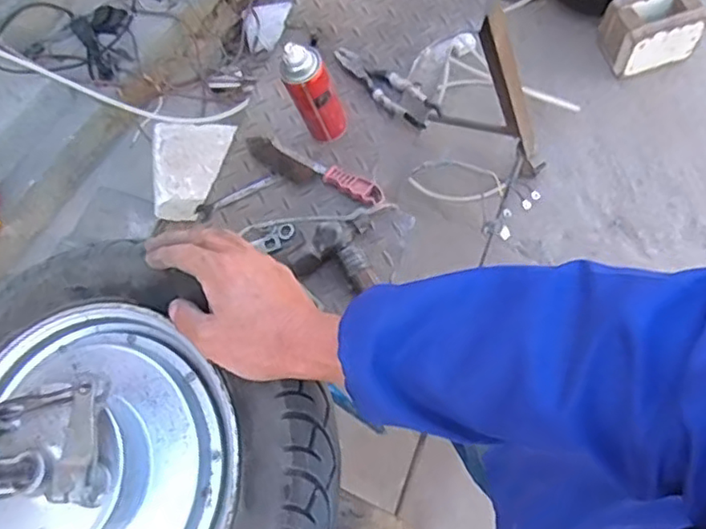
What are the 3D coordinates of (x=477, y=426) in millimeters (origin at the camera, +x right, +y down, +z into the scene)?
(76, 99, 393)

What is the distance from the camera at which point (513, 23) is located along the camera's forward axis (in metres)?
2.01

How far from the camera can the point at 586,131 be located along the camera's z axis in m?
1.81

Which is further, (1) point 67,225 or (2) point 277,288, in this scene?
(1) point 67,225

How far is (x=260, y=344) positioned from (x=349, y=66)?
0.67 metres

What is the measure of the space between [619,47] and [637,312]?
171.7 centimetres

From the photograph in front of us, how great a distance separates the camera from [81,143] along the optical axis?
1.76 m

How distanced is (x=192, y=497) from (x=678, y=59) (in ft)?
6.09

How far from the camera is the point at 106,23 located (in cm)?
181.9

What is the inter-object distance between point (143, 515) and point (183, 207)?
1151 millimetres

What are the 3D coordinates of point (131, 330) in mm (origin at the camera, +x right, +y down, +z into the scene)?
(-194, 58, 567)

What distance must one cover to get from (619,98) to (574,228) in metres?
0.46

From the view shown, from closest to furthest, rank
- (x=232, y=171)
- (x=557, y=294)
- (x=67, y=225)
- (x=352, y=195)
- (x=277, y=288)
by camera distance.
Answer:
(x=557, y=294) → (x=277, y=288) → (x=352, y=195) → (x=232, y=171) → (x=67, y=225)

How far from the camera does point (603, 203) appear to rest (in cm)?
169.5

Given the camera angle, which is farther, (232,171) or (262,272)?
(232,171)

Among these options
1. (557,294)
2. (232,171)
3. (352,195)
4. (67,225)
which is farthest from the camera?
(67,225)

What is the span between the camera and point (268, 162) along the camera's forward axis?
38.04 inches

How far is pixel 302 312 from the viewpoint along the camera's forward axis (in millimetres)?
471

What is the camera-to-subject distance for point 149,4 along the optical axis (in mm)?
1822

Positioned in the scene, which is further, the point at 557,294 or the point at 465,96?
the point at 465,96

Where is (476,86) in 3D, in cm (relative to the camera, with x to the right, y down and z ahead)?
(35.3, -50.8, 183.4)

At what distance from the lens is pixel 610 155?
1.77 m

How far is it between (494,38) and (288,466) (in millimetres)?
987
